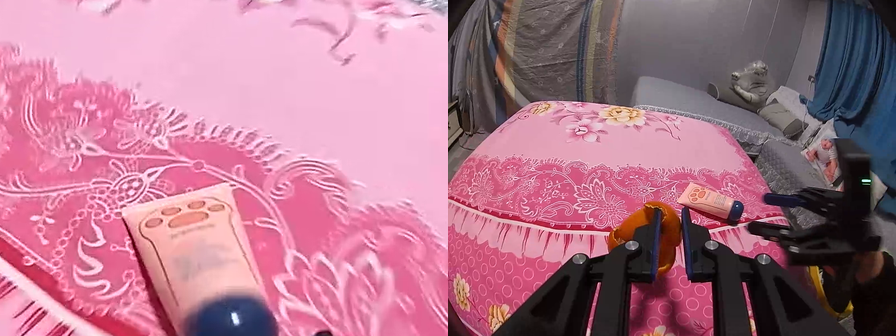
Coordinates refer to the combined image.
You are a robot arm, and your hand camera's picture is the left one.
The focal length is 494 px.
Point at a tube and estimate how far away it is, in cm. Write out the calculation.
Pixel: (198, 275)
Edge pixels: (162, 308), (258, 275)
Size in pixels = √((258 − 162)² + (308 − 275)²) = 102 px
Real size ≈ 3.7 cm
Depth = focal length × real size ÷ size in pixels = 494 × 3.7 ÷ 102 = 17.9 cm
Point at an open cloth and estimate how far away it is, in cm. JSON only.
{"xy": [420, 175], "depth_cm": 23.3}
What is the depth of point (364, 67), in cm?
30.1
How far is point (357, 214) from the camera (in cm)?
21.8
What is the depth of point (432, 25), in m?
0.354
